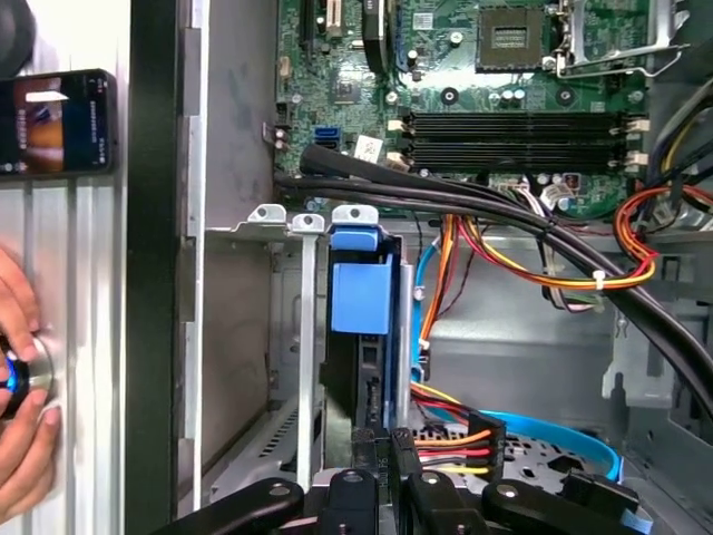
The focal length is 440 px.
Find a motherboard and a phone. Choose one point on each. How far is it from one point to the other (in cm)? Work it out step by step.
Motherboard: at (439, 88), depth ≈ 29.8 cm
Phone: at (58, 116), depth ≈ 33.9 cm
Offset across the image ≈ 28.9 cm
Depth offset = 33.9 - 29.8 = 4.1 cm
Total distance = √(offset across the image² + depth offset²) = √(28.9² + 4.1²) = 29.2 cm
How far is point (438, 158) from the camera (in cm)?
29.3
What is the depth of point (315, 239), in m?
0.171
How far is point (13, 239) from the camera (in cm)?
36.1
